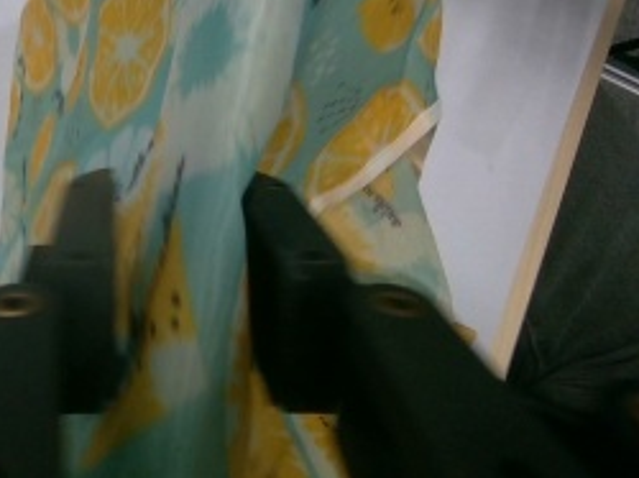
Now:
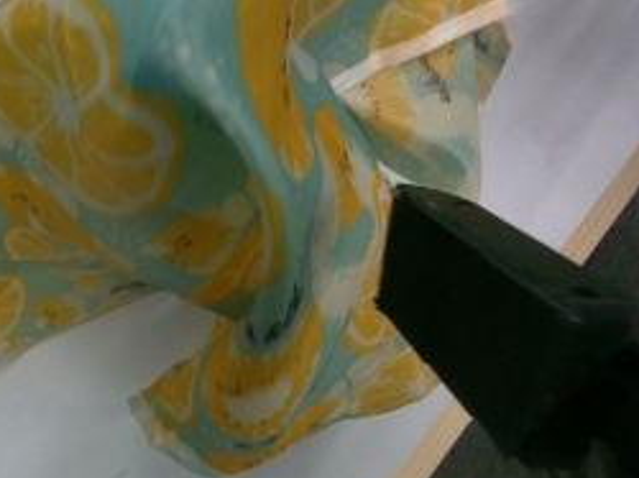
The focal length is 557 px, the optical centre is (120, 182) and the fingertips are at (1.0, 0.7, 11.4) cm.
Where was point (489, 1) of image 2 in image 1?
[413, 121]
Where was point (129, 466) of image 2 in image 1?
out of view
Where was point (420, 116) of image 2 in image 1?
[375, 247]
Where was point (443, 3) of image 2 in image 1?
[371, 139]
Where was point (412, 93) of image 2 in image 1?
[362, 222]
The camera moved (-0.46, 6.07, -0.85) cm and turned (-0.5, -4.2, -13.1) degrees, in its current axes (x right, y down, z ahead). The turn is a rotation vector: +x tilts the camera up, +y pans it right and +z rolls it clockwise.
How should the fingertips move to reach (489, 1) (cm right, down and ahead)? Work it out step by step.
Same point in image 1: (413, 121)
Lens distortion: small
With the camera's turn undone = (413, 121) rotated by (0.5, 4.2, 13.1) degrees = (474, 189)
Parallax in y = 189 − 1 = 188 px
Pixels from centre = 189 − 182 = 7 px
Depth = (focal length × move down − pixels from centre × move ahead) / parallax = (557 × 6.07 − 7 × (-0.85)) / 188 = (3380.99 − (-5.95)) / 188 = 3386.94 / 188 = 18.0 cm
Right of the camera ≈ 12.1 cm
Down from the camera ≈ -5.9 cm
From the fingertips = (right, down, depth) − fingertips = (12.1, -5.9, 18.0) − (1.0, 0.7, 11.4) = (11.1, -6.6, 6.6) cm
If I closed now, would that point be between the fingertips? no
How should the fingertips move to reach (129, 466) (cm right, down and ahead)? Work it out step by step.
Same point in image 1: out of view, so can't triangulate
Estimated depth ≈ 27.8 cm
Right of the camera = (x − centre x) × depth / focal length = (129 − 120) × 27.8 / 557 = 0.4 cm
Down from the camera = (y − centre y) × depth / focal length = (466 − 182) × 27.8 / 557 = 14.2 cm
From the fingertips = (right, down, depth) − fingertips = (0.4, 14.2, 27.8) − (1.0, 0.7, 11.4) = (-0.6, 13.5, 16.4) cm
If I closed now, would that point be between the fingertips? no
